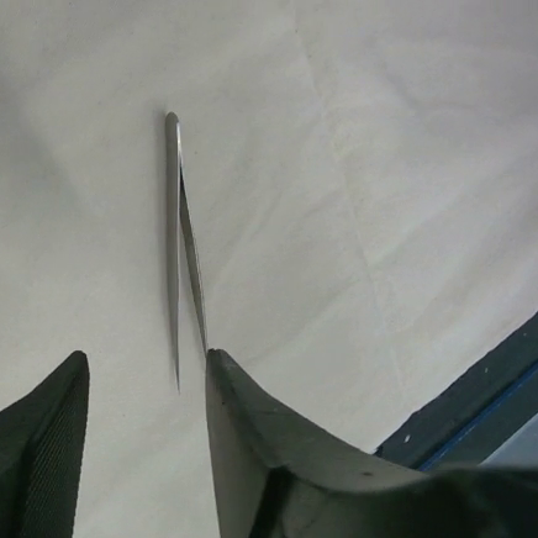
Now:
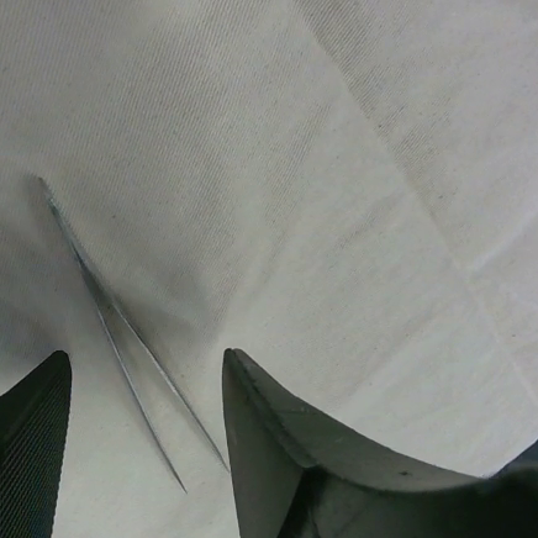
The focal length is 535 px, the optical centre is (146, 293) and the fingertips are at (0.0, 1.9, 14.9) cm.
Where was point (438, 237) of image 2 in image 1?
[357, 228]
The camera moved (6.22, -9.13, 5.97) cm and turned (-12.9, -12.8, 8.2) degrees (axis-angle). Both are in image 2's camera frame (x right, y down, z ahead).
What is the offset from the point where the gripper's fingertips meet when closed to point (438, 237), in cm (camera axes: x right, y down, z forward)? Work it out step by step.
Same point in image 1: (357, 228)
Lens distortion: small
With the camera's turn undone = (357, 228) rotated by (12.9, 12.8, -8.2) degrees = (508, 37)
Shift in y = 37 - 237 = -200 px
Pixels from centre = 37 - 293 = -256 px
Depth = (focal length · move down - pixels from centre · move ahead) / shift = (535 · (-9.13) - (-256) · 5.97) / (-200) = (-4884.55 - (-1528.32)) / (-200) = -3356.23 / (-200) = 16.8 cm
Right of the camera = (x - centre x) · depth / focal length = (438 - 146) · 16.8 / 535 = 9.2 cm
Down from the camera = (y - centre y) · depth / focal length = (237 - 293) · 16.8 / 535 = -1.8 cm
From the fingertips = (right, down, depth) - fingertips = (9.2, -1.8, 16.8) - (0.0, 1.9, 14.9) = (9.2, -3.7, 1.9) cm
Between the fingers? no
